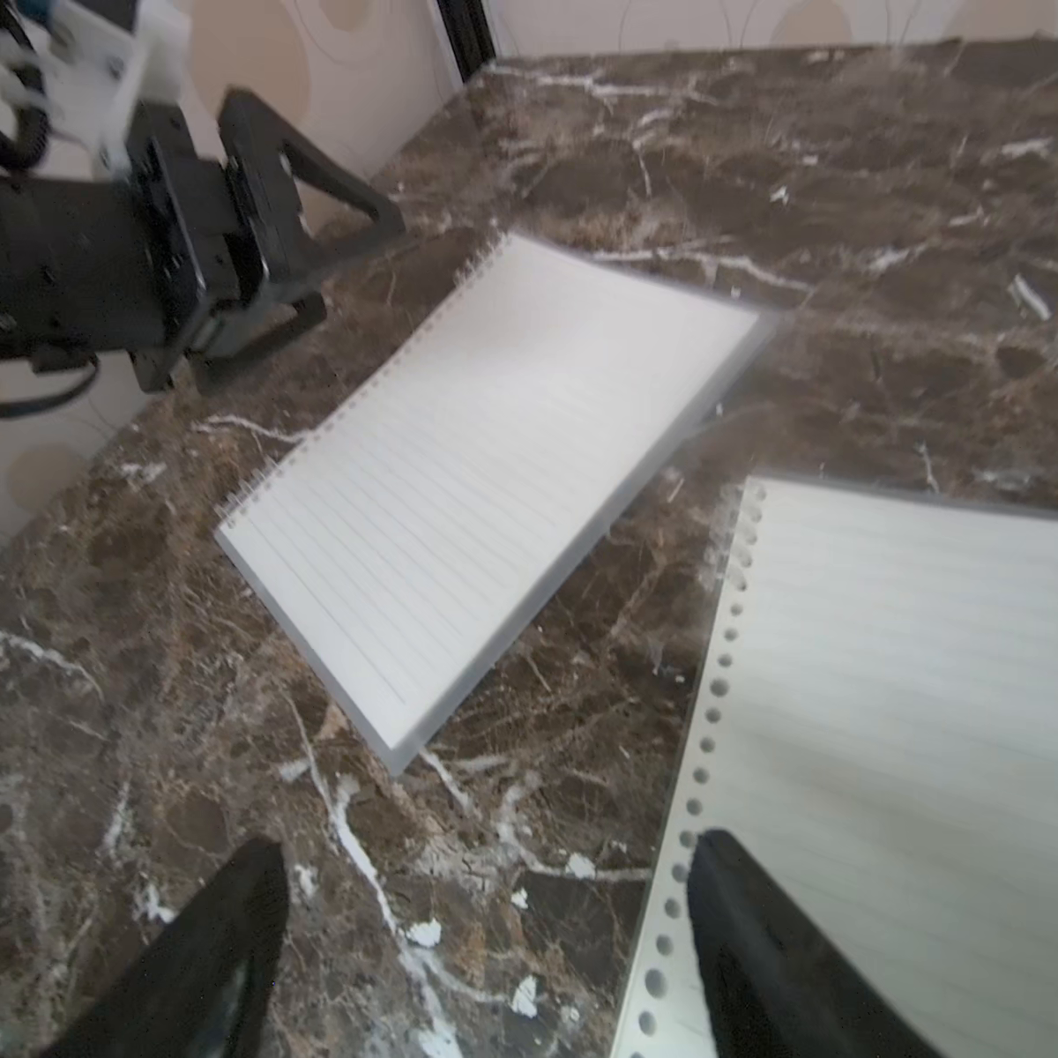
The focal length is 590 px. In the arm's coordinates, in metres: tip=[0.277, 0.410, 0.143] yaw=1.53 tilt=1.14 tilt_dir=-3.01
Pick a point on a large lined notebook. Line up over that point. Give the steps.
Large lined notebook: pixel (411, 534)
Spot straight below the gripper: (623, 933)
Error right in the picture ≈ -0.084 m
Error up in the picture ≈ 0.159 m
Picture right, in the arm's axes = (cos(yaw), sin(yaw)) = (cos(1.53), sin(1.53)) = (0.041, 0.999)
Picture up, in the arm's axes = (-sin(yaw), cos(yaw)) = (-0.999, 0.041)
Move = error right × picture right + error up × picture up = -0.084 × (0.041, 0.999) + 0.159 × (-0.999, 0.041) = (-0.162, -0.077) m
New position = tip + move = (0.277, 0.410) + (-0.162, -0.077) = (0.115, 0.333) m
Length of the move = √((-0.162)² + (-0.077)²) = 0.179 m
Lined up before the move (within 0.02 m)? 0.179 ≥ 0.02, so no
